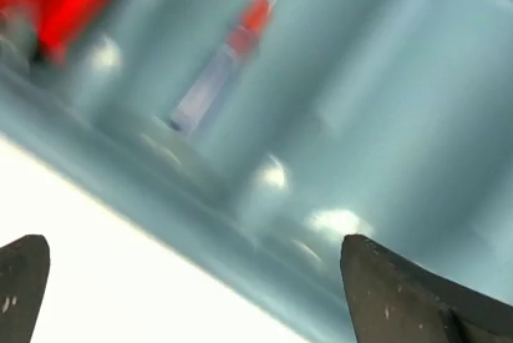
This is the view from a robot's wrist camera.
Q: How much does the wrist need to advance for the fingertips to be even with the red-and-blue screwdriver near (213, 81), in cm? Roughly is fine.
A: About 19 centimeters.
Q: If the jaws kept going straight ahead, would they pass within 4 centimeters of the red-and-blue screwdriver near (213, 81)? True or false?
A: False.
